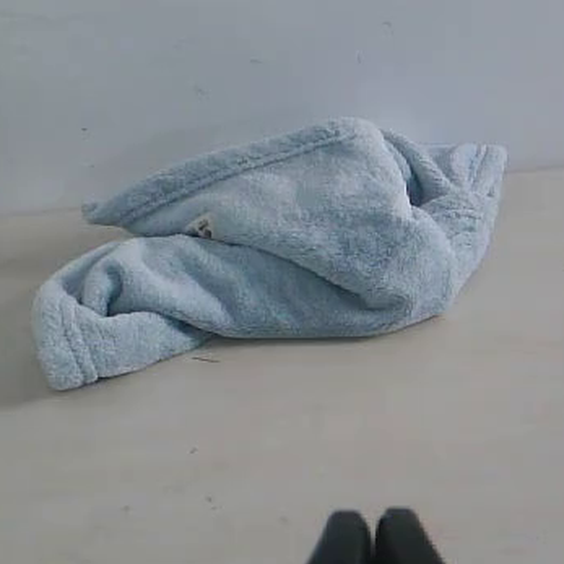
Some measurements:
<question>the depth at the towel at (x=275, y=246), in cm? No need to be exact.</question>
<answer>48cm</answer>
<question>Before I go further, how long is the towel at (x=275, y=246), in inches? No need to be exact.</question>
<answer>12in</answer>
